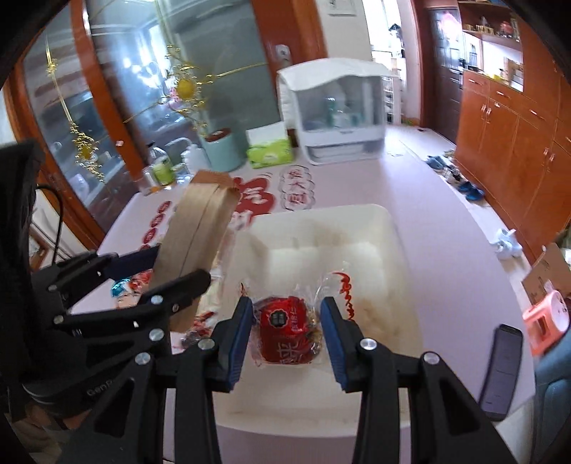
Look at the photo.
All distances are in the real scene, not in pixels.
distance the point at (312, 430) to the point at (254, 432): 7.9 centimetres
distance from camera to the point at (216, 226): 14.4 centimetres
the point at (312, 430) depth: 20.6 centimetres
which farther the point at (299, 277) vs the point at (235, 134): the point at (235, 134)
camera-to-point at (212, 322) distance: 32.8 centimetres
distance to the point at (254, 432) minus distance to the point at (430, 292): -8.1 centimetres
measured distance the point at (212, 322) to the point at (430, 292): 36.3 centimetres
